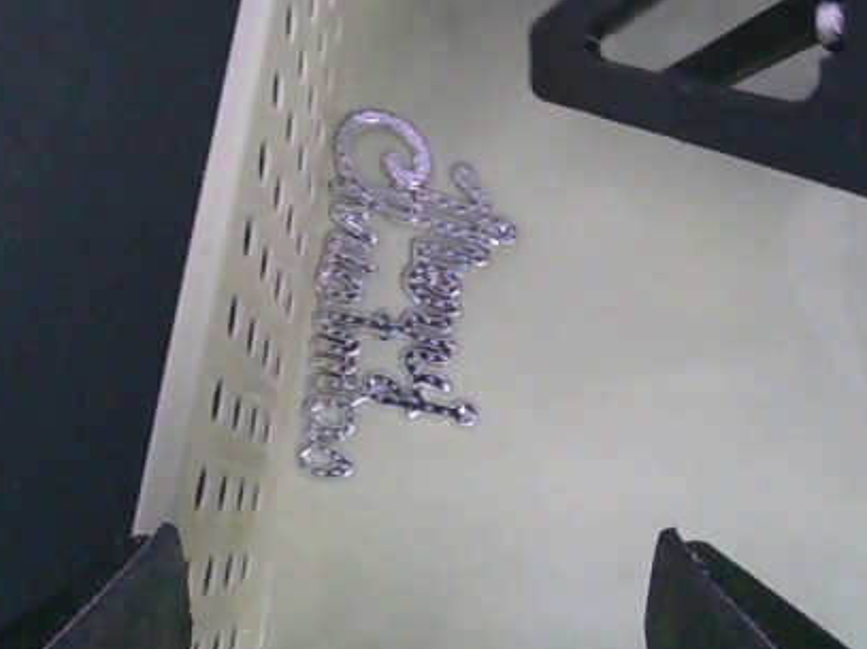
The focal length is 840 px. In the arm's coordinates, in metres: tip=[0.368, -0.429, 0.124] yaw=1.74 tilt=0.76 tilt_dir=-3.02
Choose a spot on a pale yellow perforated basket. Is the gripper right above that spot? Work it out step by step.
Pale yellow perforated basket: at (770, 364)
Spot straight below the gripper: (400, 572)
Error right in the image ≈ 0.094 m
Error up in the image ≈ 0.052 m
Image right, in the arm's axes = (cos(yaw), sin(yaw)) = (cos(1.74), sin(1.74)) = (-0.168, 0.986)
Image up, in the arm's axes = (-sin(yaw), cos(yaw)) = (-0.986, -0.168)
Move = error right × image right + error up × image up = 0.094 × (-0.168, 0.986) + 0.052 × (-0.986, -0.168) = (-0.067, 0.084) m
Goal = tip + move = (0.368, -0.429) + (-0.067, 0.084) = (0.301, -0.345) m
Distance to move = √((-0.067)² + 0.084²) = 0.107 m
Lined up (within 0.02 m)? 0.107 ≥ 0.02, so no
